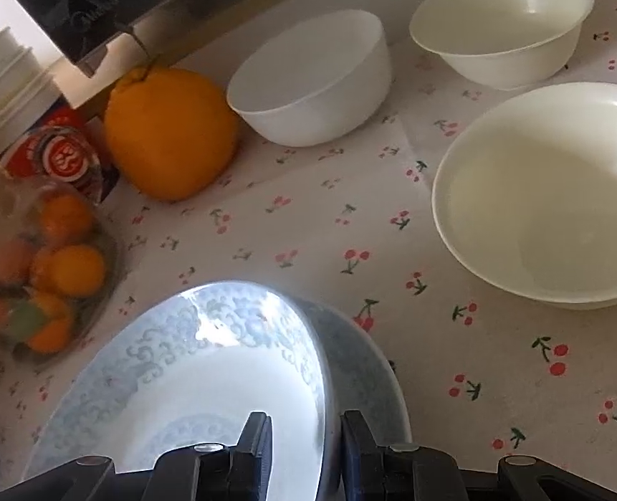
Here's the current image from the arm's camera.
1. Identify whichever of the spot at pixel (499,136) and the matching plate at (367,381) lies farther from the camera. Use a full sentence.
Of the spot at pixel (499,136) and the matching plate at (367,381), the one farther from the camera is the spot at pixel (499,136).
2. Distance of the spot at pixel (486,238) from the lens? (in m) A rough figure will do. Use a full sentence.
From the lens, the spot at pixel (486,238) is about 0.21 m away.
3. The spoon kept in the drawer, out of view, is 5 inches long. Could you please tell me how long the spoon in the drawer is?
The spoon in the drawer is 5 inches long.
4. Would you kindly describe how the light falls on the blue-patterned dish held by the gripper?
There is a bright, shiny reflection near its upper rim.
5. Where along the depth axis is the spot at pixel (519,11), counting from the camera? (in m) A rough figure will do. Use a full sentence.
The estimated depth of the spot at pixel (519,11) from the camera is 0.30 m.
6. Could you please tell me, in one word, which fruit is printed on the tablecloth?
Cherries
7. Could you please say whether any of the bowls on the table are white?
Yes, some are white.
